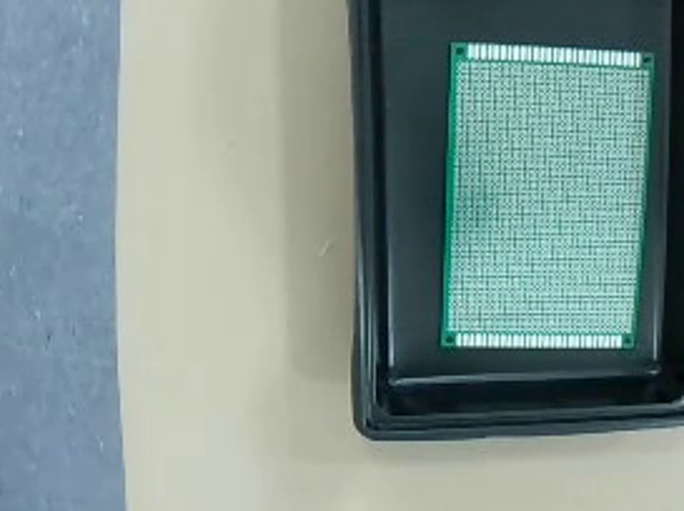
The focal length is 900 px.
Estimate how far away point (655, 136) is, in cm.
34.4
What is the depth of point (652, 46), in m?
0.34
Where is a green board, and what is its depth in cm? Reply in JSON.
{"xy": [547, 161], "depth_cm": 34.5}
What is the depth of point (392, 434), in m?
0.34
